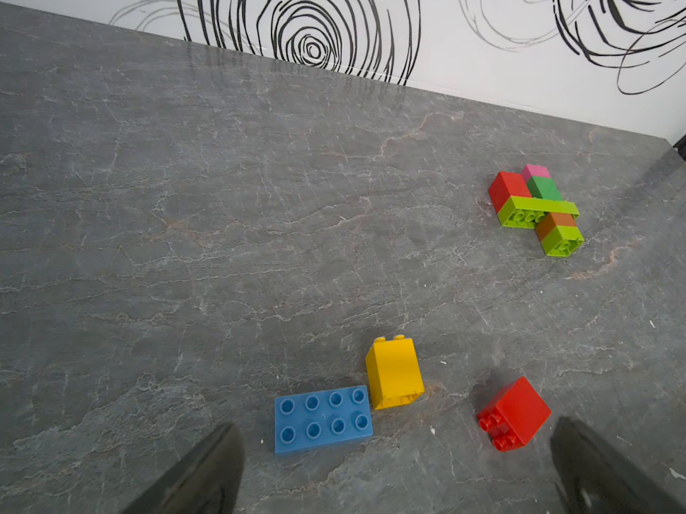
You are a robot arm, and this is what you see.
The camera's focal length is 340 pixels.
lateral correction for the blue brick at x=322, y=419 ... left
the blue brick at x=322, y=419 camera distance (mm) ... 227
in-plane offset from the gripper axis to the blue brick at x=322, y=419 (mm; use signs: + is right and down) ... (-48, 109)
